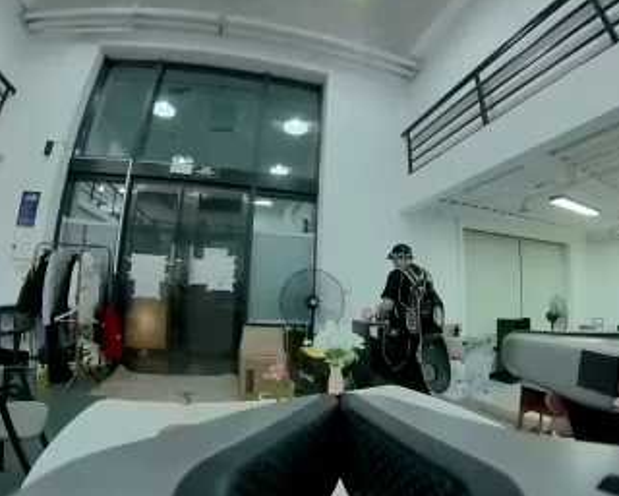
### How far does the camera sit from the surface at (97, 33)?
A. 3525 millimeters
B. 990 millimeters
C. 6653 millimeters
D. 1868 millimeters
A

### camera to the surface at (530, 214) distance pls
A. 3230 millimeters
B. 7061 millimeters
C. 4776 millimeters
C

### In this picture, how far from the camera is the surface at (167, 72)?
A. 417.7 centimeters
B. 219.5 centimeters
A

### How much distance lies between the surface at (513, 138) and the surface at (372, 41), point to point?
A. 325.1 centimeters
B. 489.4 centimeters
A

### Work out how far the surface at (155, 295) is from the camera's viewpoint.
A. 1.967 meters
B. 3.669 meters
B

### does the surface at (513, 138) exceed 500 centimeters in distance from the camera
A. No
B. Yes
A

